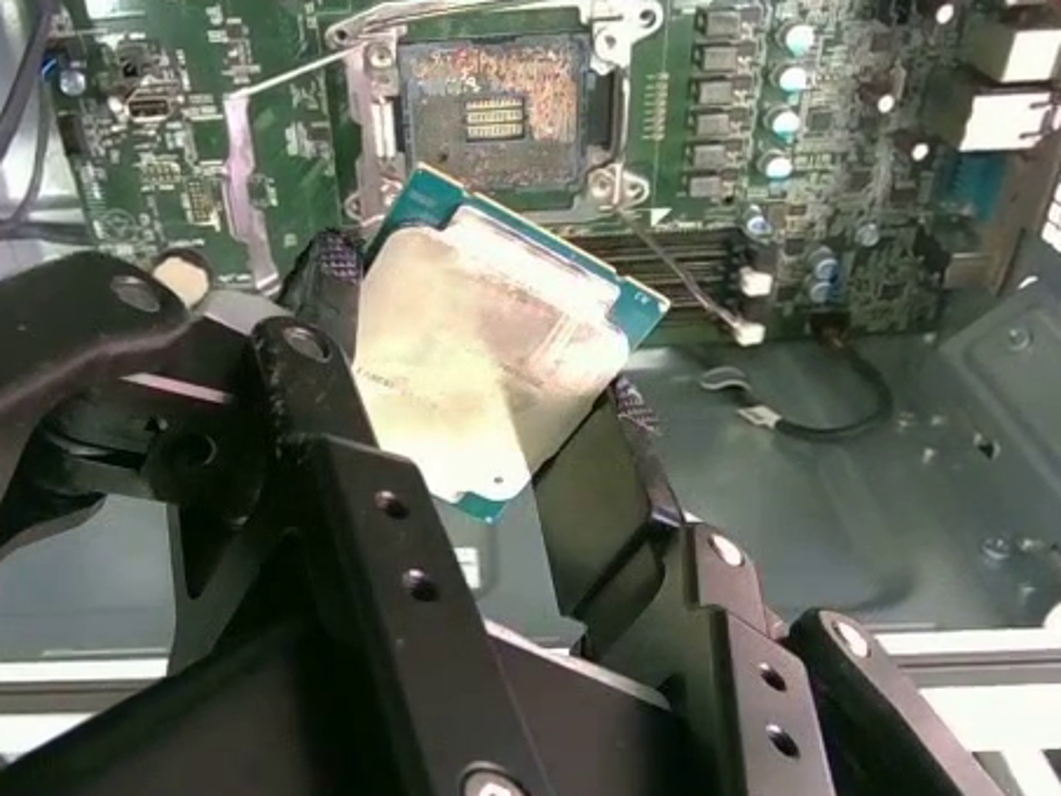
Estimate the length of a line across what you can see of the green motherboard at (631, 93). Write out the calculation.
Real size: about 30.3 cm
Endpoints: (52, 93), (1055, 93)
Apparent size = 1055 - 52 = 1003 px
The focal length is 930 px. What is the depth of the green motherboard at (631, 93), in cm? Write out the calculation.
Depth = focal length * real size / apparent size = 930 * 30.3 / 1003 = 28.1 cm
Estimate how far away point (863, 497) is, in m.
0.280
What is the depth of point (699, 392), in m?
0.335
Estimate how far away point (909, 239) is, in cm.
32.2
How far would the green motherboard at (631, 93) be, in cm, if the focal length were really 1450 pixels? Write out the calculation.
Depth = focal length * real size / apparent size = 1450 * 30.3 / 1003 = 43.8 cm
